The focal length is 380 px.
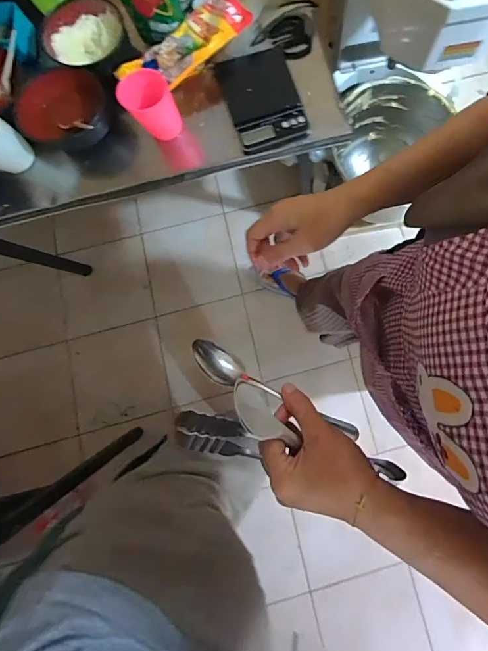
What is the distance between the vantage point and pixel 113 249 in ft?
4.623

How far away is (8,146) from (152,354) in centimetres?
87.3

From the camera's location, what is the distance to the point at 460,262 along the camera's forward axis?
216 millimetres

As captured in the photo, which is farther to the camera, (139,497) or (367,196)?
(139,497)

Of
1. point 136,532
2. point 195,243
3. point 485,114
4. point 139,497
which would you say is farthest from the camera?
point 195,243

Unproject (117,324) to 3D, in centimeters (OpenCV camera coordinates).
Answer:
(-41.6, -3.6, 143.3)

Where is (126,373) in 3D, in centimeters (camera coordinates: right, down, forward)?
(-37.5, 12.7, 144.3)

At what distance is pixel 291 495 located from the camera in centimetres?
34.0

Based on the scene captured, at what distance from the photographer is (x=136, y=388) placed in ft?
4.716

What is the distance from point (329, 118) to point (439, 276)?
1.963ft

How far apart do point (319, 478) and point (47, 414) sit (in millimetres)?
1558

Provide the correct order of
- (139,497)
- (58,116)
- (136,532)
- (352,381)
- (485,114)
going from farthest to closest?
1. (352,381)
2. (58,116)
3. (139,497)
4. (136,532)
5. (485,114)

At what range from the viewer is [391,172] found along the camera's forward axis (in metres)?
0.324

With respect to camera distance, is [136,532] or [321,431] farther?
[136,532]

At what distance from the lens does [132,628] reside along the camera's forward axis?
1.282 feet

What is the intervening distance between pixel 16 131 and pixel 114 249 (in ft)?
2.488

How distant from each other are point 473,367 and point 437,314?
0.042 meters

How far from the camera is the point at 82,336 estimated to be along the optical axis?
4.674 ft

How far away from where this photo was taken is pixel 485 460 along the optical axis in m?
0.212

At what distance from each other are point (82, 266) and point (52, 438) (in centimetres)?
65.9

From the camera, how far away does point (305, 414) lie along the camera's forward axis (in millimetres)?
356

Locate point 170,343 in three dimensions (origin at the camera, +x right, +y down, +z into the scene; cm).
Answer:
(-22.7, 3.0, 136.1)

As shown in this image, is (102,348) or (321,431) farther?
(102,348)
